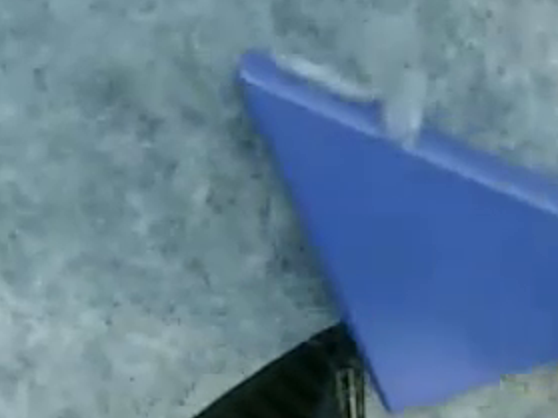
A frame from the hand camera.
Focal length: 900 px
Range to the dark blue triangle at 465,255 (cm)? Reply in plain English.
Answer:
The depth is 10.8 centimeters.
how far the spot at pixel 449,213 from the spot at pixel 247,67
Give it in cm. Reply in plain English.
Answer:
About 2.9 centimeters, straight-line.
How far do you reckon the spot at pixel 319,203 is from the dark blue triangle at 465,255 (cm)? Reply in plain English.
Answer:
They're about 1.9 centimeters apart.
